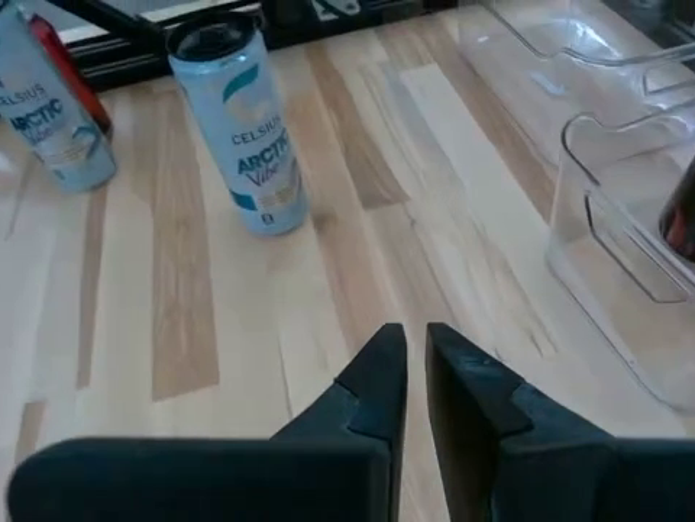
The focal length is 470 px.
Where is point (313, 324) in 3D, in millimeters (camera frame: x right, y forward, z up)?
(-23, 335, -45)

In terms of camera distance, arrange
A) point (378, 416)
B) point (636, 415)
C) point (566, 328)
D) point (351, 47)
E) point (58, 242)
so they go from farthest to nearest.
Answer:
point (351, 47) → point (58, 242) → point (566, 328) → point (636, 415) → point (378, 416)

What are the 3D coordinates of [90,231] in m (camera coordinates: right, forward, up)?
(-0.225, 0.422, 0.026)

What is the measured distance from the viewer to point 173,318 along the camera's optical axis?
0.354 m

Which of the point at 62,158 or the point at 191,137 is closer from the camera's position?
the point at 62,158

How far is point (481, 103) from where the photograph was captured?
0.458 meters

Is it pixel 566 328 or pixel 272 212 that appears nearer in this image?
pixel 566 328

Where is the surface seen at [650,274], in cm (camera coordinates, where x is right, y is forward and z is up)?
(21.6, 32.1, -1.0)

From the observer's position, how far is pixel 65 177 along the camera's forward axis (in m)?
0.440

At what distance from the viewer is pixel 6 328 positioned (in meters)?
0.369

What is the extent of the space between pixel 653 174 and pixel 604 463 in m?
0.418

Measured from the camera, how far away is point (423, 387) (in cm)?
29.6

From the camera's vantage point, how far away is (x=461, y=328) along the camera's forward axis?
0.317 m

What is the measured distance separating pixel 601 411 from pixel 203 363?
10.16 inches

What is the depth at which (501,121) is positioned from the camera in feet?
1.443

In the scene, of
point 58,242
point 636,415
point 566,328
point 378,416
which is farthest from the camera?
point 58,242

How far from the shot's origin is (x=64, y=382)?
334mm

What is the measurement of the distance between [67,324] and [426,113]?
36.1cm

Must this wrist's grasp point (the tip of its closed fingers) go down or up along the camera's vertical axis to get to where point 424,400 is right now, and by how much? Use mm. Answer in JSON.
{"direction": "down", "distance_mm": 68}

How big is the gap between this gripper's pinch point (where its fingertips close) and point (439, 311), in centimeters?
22.5

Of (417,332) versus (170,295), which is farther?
(170,295)

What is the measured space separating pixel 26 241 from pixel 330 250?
274 mm

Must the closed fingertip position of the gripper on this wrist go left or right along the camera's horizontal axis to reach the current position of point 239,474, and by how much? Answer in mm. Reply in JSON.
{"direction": "left", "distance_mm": 24}

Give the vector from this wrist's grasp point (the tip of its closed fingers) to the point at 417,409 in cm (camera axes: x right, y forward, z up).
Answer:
(2.8, 18.0, -7.3)

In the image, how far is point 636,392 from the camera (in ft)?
0.901

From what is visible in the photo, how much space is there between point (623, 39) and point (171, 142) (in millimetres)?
494

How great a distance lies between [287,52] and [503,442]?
1.896 feet
